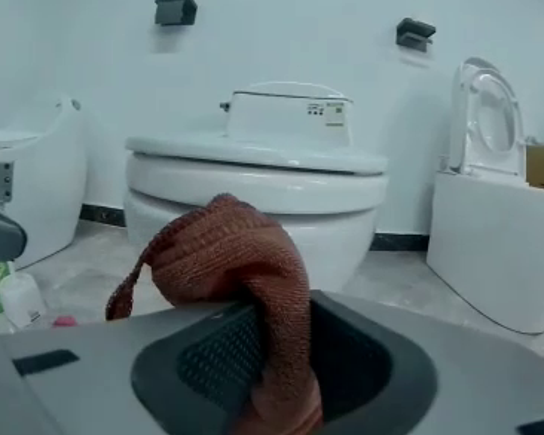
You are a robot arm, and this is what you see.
### From this vantage point, how far off is point 448,146? Report lengths in centimeters.
Approximately 87.1 centimetres.

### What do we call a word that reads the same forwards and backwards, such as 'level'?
It is called a palindrome.

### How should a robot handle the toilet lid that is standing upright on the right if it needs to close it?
It should hold the lid by its edge and lower it slowly so that it doesn't slam.

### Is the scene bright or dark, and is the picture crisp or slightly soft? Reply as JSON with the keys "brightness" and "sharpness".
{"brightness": "bright", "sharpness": "slightly soft"}

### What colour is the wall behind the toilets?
The wall is white, with a slight bluish-green tint.

### distance camera point 385,299
Report lengths in centimeters.
Approximately 67.7 centimetres.

### How far away does the reddish-brown knitted cloth @ 240,272 sit from the point where this was shot? Report lengths in centimeters.
Approximately 9.3 centimetres.

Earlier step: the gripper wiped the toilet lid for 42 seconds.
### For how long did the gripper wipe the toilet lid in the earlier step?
It wiped the toilet lid for 42 seconds.

